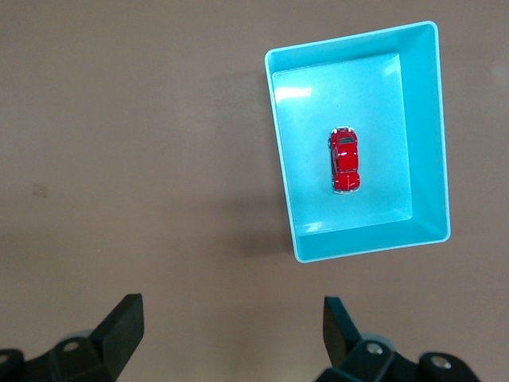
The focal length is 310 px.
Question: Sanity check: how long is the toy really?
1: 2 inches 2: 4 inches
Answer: 2

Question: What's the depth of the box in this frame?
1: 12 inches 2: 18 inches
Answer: 2

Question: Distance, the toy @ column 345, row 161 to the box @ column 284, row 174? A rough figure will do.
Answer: 5 inches.

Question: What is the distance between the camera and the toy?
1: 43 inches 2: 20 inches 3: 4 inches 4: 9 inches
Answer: 2

